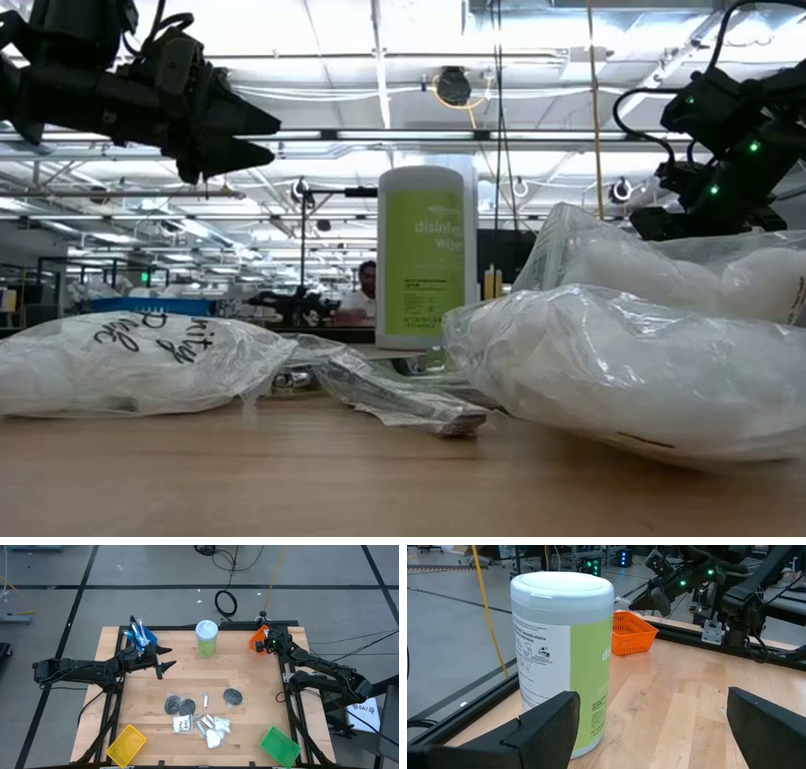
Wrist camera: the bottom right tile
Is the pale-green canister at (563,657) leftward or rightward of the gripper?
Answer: The answer is left.
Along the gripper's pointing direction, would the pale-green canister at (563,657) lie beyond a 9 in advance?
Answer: No.
